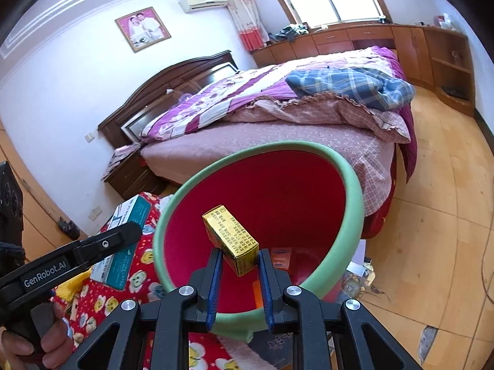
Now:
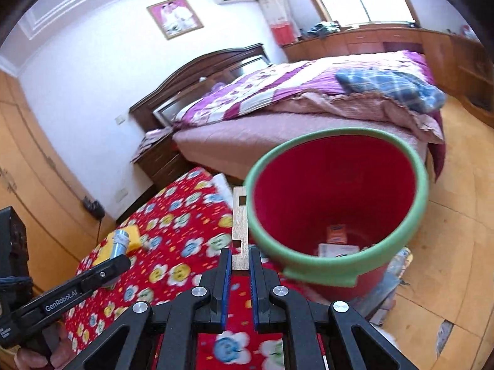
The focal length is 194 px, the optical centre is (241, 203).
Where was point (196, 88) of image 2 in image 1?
[163, 100]
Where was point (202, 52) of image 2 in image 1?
[169, 63]
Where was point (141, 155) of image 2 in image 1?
[111, 173]
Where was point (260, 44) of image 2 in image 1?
[228, 51]
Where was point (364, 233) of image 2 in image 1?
[315, 252]
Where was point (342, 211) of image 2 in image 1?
[286, 232]
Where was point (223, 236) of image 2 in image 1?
[140, 273]
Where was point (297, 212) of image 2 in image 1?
hidden
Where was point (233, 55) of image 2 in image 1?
[200, 64]
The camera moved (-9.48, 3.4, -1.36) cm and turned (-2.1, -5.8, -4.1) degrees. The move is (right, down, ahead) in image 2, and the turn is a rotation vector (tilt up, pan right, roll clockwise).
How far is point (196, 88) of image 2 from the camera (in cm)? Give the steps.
Match in image 1: (163, 100)
Lens distortion: too large to triangulate
Depth ≈ 188.3 cm
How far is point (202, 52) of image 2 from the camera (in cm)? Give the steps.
Match in image 1: (169, 63)
Lens distortion: too large to triangulate
Depth ≈ 184.0 cm
